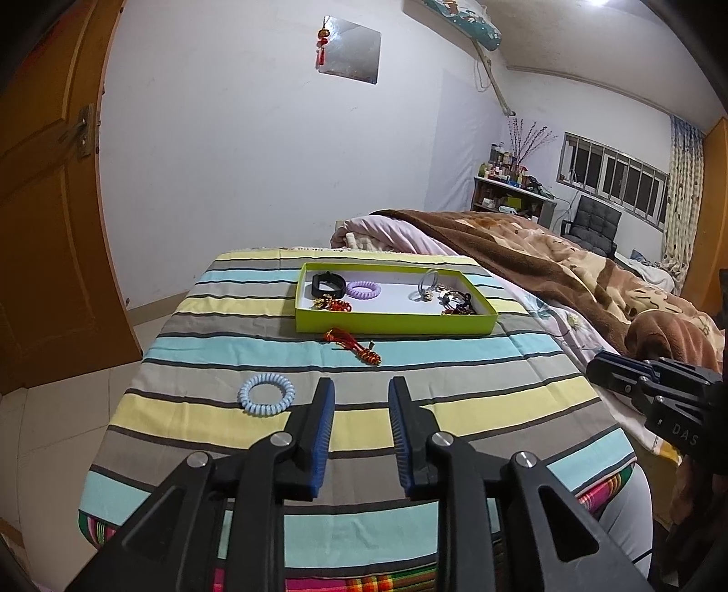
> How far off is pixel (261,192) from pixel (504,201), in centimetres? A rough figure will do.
216
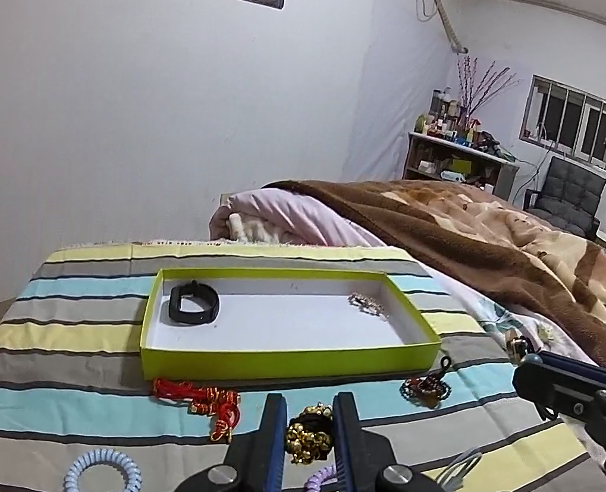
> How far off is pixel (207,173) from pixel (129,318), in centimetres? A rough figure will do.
122
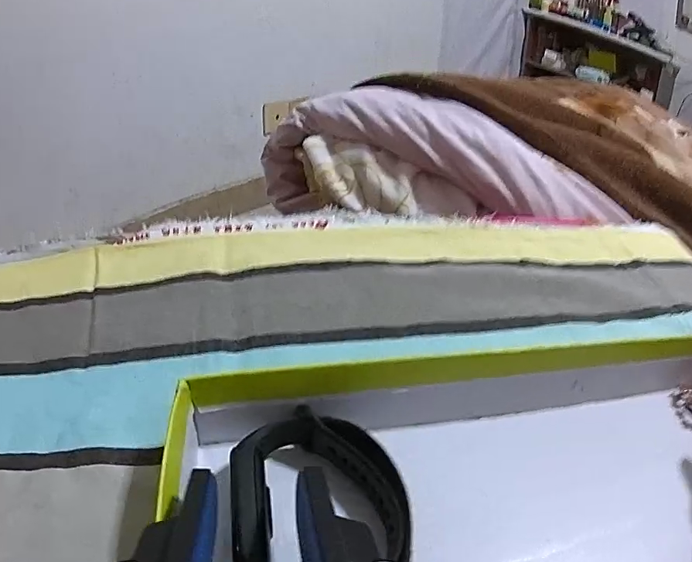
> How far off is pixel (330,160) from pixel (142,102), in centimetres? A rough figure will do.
69
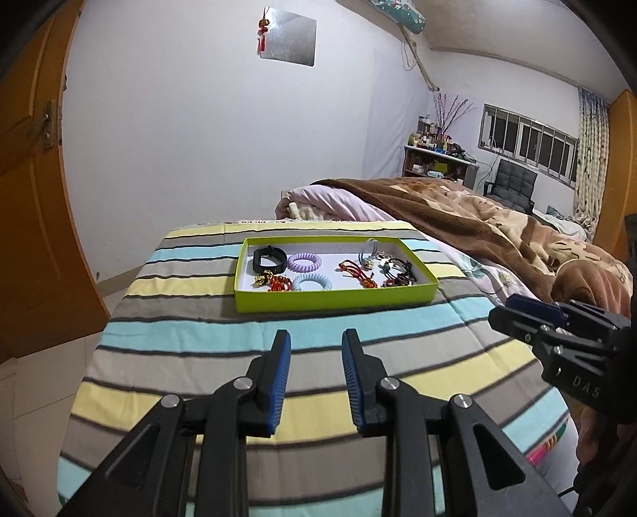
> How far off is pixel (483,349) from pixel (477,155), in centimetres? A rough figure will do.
265
